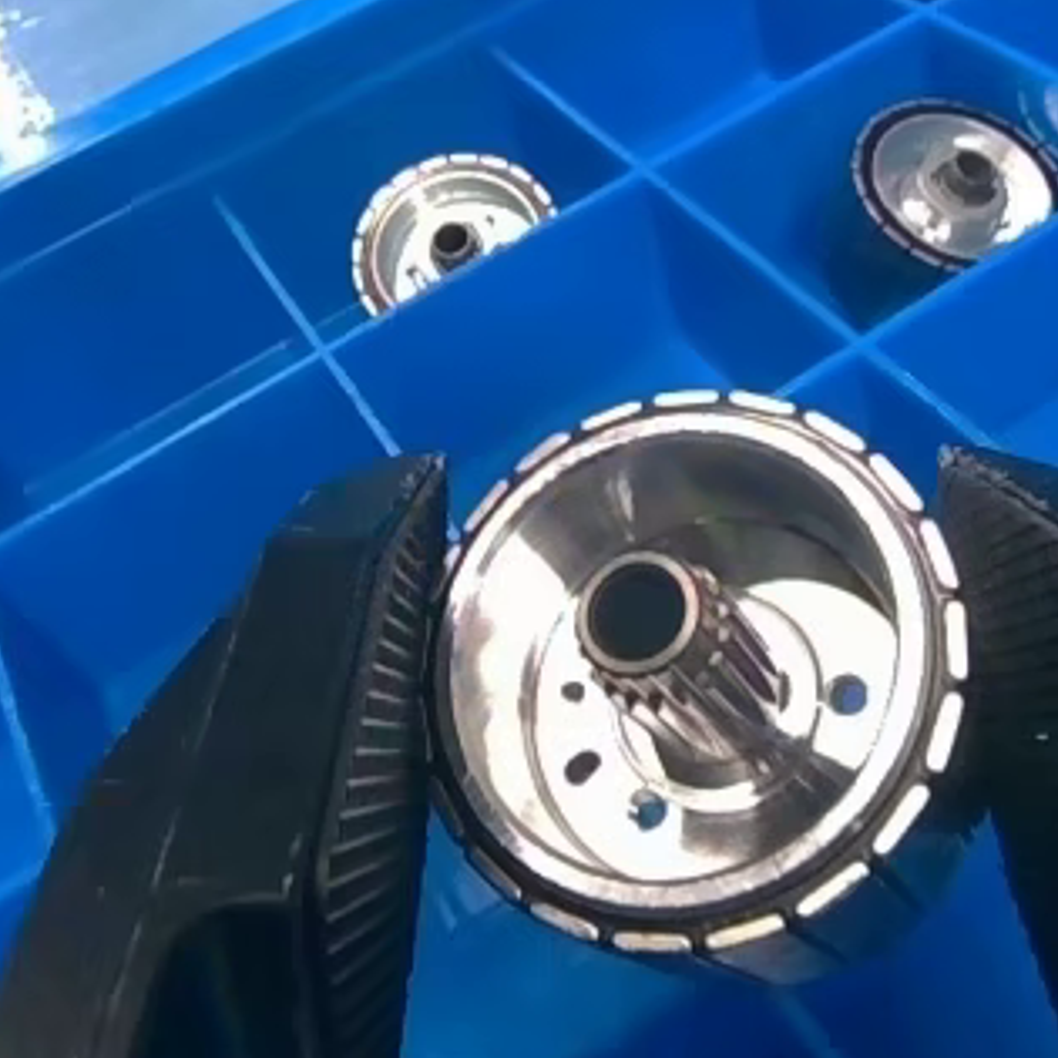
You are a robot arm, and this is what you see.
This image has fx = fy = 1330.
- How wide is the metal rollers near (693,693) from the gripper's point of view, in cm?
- About 3.5 centimeters
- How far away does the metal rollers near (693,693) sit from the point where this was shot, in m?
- About 0.086 meters
